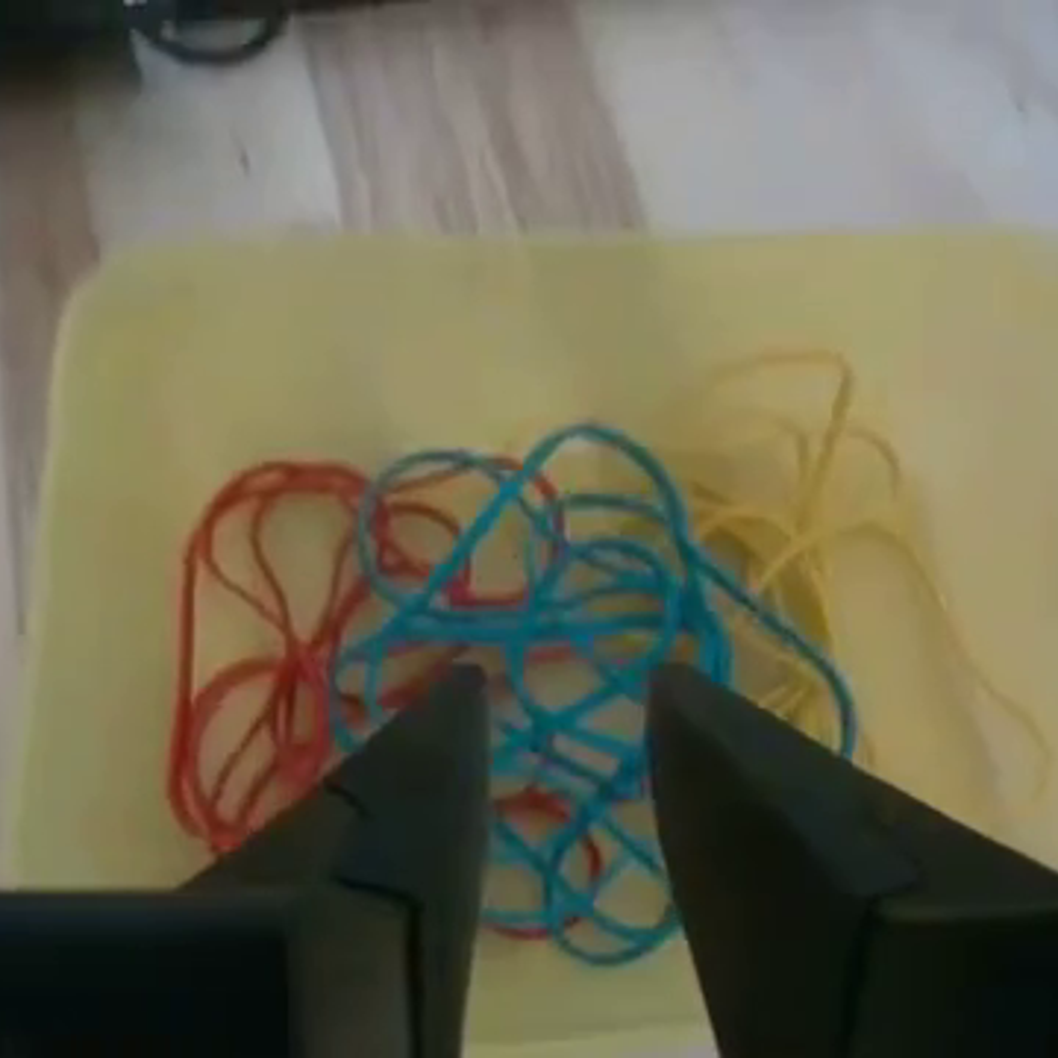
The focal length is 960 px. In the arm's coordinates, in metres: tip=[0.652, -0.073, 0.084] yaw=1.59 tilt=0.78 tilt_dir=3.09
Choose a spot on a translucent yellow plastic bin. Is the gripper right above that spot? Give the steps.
Translucent yellow plastic bin: pixel (321, 348)
Going straight down, the gripper lands at: (497, 811)
Gap right in the picture ~ -0.042 m
Gap up in the picture ~ 0.107 m
Picture right, in the arm's axes = (cos(yaw), sin(yaw)) = (cos(1.59), sin(1.59)) = (-0.019, 1.000)
Picture up, in the arm's axes = (-sin(yaw), cos(yaw)) = (-1.000, -0.019)
Move = gap right * picture right + gap up * picture up = -0.042 * (-0.019, 1.000) + 0.107 * (-1.000, -0.019) = (-0.106, -0.044) m
Target = tip + move = (0.652, -0.073) + (-0.106, -0.044) = (0.546, -0.117) m
Length of the move = sqrt((-0.106)**2 + (-0.044)**2) = 0.115 m
Lined up (within 0.02 m)? 0.115 >= 0.02, so no
